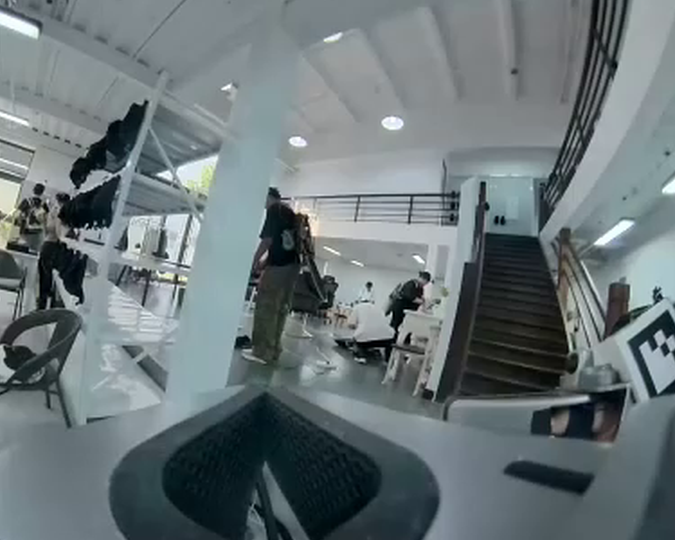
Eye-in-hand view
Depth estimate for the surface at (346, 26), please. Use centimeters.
~136 cm
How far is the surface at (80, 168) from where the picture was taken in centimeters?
~154 cm
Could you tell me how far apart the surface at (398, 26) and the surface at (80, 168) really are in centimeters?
~595 cm
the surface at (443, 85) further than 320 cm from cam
yes
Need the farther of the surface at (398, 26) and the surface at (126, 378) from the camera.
the surface at (398, 26)
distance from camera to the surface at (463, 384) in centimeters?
~255 cm
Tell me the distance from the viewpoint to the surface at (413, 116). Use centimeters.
~681 cm
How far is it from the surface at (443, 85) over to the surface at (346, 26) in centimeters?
~590 cm
